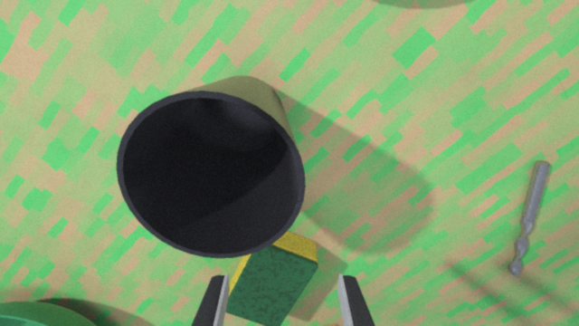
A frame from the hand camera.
Q1. Between pixel (171,138) and the cup @ (213,168), which is at greater depth?
A1. The cup @ (213,168).

Q2. Estimate depth: pixel (191,0). In centimeters, please.
A2. 22.6 cm.

Q3. What's the depth of the sponge @ (272,280) in this frame, in centimeters?
A3. 28.6 cm.

Q4. Depth check: which is nearer the camera, pixel (351,92) or pixel (441,238)?
A4. Pixel (351,92).

Q5. Depth to pixel (530,174), please. In centimeters, please.
A5. 27.7 cm.

